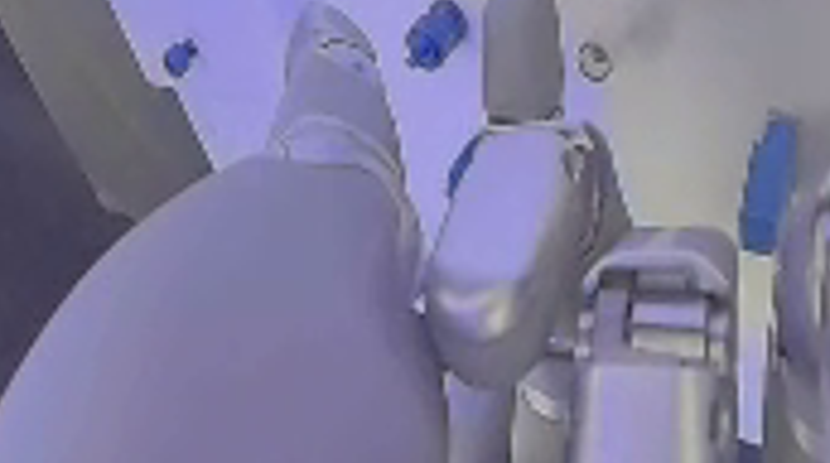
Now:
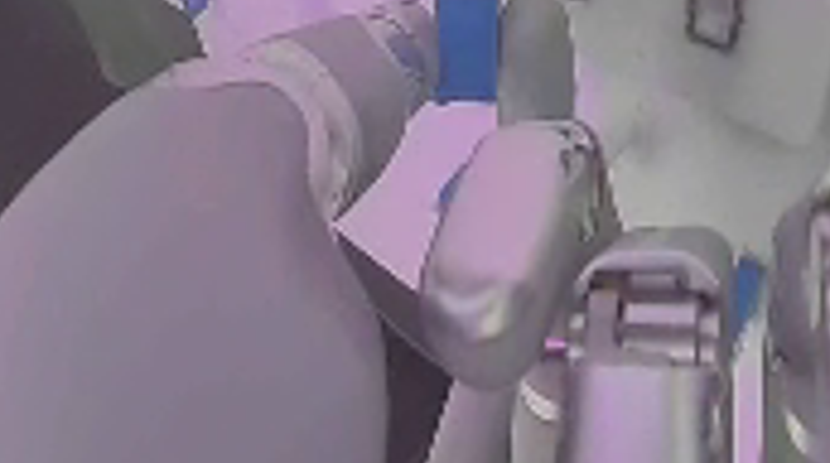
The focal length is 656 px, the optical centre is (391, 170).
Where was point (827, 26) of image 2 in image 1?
out of view
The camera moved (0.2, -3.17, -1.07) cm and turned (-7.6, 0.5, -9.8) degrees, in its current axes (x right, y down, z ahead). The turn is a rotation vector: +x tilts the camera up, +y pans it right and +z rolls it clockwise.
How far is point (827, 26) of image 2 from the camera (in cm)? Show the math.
Same point in image 1: out of view, so can't triangulate
Estimated depth ≈ 10.4 cm
